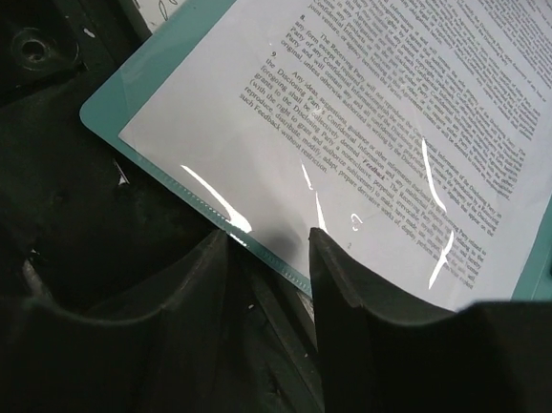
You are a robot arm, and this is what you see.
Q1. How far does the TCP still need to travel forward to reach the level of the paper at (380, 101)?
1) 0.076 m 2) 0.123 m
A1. 1)

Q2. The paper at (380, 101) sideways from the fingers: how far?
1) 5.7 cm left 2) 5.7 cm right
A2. 2)

